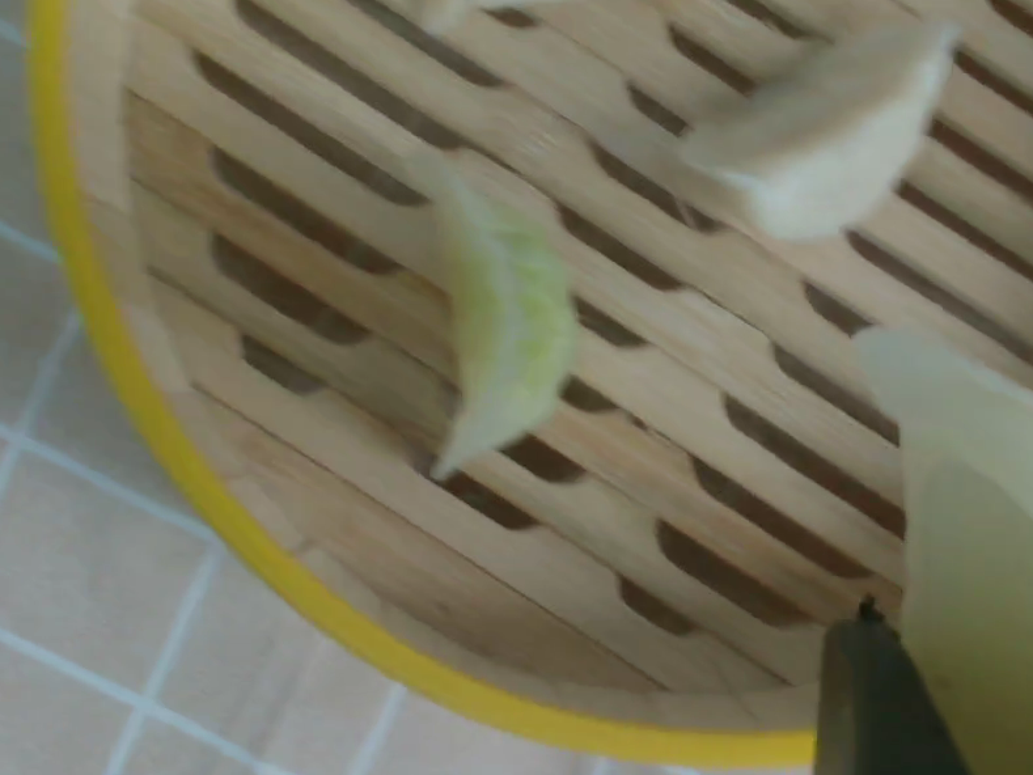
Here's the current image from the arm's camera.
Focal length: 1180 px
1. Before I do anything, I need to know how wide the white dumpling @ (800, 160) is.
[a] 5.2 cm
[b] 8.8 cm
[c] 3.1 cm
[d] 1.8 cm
c
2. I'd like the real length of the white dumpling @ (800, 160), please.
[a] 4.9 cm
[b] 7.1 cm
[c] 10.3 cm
a
